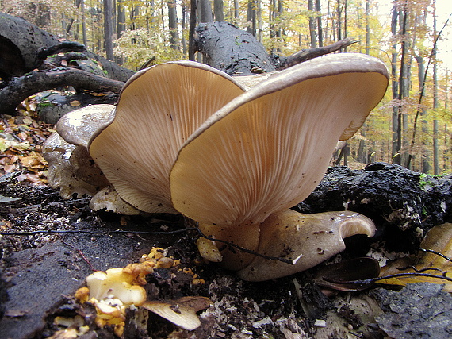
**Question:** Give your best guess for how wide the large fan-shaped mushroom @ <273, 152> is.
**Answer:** Roughly 10.1 cm.

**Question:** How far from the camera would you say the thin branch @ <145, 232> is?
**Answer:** Roughly 19.1 cm.

